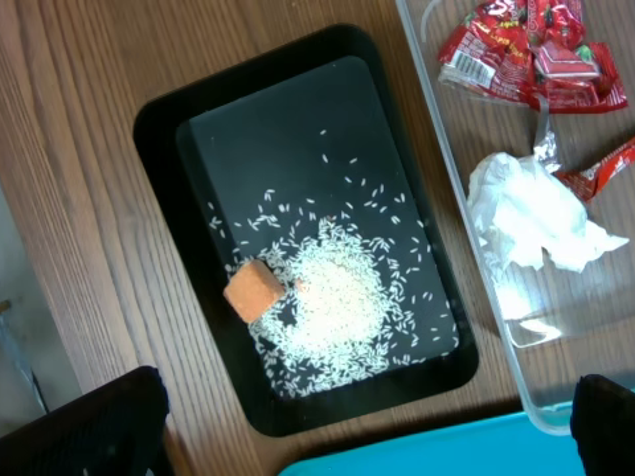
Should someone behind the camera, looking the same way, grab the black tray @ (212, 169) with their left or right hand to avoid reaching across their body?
left
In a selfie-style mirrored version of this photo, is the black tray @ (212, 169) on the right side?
yes
